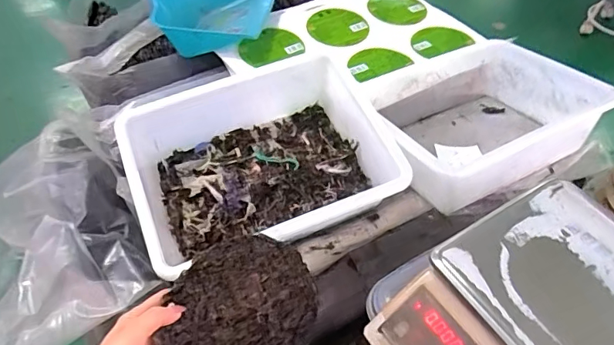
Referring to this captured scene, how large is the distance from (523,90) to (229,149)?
556 mm

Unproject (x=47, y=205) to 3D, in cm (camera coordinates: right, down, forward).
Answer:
(-64.6, 8.2, 117.8)

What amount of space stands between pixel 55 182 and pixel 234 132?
2.411 feet

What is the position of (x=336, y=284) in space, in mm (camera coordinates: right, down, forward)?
(43, 162, 681)

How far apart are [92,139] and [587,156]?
0.852 m

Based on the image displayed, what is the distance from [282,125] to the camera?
0.789 metres

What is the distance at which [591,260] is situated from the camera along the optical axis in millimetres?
546

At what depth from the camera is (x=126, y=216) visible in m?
1.214

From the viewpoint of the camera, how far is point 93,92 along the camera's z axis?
3.207 ft

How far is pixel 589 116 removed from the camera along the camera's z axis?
0.713m

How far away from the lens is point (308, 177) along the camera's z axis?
2.368 feet

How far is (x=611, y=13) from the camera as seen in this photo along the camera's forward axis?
7.425 ft

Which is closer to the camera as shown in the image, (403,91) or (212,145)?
(212,145)

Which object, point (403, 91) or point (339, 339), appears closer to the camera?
point (339, 339)

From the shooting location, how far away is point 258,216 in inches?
27.42

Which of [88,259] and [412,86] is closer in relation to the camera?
[412,86]

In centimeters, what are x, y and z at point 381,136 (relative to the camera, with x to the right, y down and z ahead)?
(11.5, -5.6, 73.4)

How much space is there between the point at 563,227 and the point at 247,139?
0.468m

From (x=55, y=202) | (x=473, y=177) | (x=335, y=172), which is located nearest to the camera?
(x=473, y=177)

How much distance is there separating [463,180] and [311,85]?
0.281 meters

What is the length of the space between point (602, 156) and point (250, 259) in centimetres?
68.0

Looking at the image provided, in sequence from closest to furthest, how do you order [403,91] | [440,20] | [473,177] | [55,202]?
[473,177] < [403,91] < [440,20] < [55,202]

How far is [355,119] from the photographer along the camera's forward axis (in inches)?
29.78
